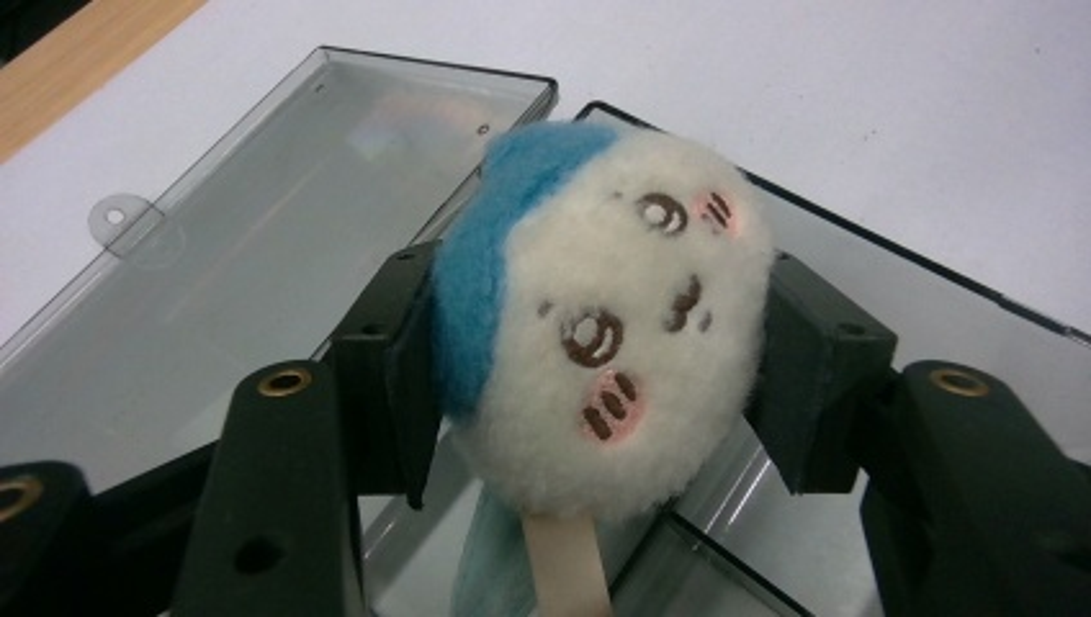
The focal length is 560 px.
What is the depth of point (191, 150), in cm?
20.8
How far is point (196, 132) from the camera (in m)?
0.211
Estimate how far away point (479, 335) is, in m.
0.073
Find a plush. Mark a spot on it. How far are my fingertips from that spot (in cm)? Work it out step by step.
Where the fingertips would meet: at (595, 318), depth: about 11.2 cm
Plush: at (603, 260), depth: about 7.1 cm
Ahead = object depth - fingertip depth = 7.1 - 11.2 = -4.1 cm
Right of the fingertips: about -0.3 cm
Down from the fingertips: about -0.8 cm
Total distance = sqrt(ahead^2 + right^2 + down^2) = sqrt((-4.1)^2 + (-0.3)^2 + (-0.8)^2) = 4.2 cm
